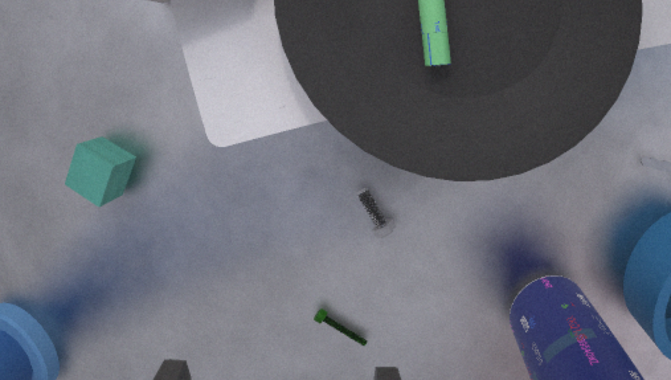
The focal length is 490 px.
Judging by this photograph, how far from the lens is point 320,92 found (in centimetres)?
25.9

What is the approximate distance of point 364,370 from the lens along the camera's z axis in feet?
1.071

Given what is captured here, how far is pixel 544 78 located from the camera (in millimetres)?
255

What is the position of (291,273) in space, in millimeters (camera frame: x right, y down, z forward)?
(-28, 54, 313)

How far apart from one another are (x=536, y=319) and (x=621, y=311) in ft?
0.307

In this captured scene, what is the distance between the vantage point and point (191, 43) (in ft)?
0.920

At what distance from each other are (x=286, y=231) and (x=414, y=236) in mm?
80

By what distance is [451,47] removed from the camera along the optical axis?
26.0 cm

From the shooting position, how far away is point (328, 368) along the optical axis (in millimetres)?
330

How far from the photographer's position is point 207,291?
32.5cm

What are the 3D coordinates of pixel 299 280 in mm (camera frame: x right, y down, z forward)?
(-23, 59, 314)

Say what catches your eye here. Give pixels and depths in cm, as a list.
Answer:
- battery (433, 20): 24.4 cm
- bolt (376, 215): 28.7 cm

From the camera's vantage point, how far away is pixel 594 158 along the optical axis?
27.1 cm
